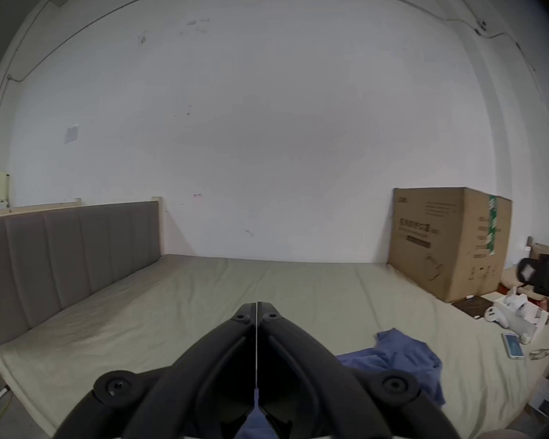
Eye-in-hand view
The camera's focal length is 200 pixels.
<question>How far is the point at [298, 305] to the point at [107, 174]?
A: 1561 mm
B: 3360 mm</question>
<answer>A: 1561 mm</answer>
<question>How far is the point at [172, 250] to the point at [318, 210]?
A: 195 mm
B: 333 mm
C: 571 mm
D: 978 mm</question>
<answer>D: 978 mm</answer>
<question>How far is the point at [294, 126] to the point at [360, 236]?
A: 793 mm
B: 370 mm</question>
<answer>A: 793 mm</answer>
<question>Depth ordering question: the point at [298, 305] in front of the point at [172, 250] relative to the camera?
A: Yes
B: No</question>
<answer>A: Yes</answer>
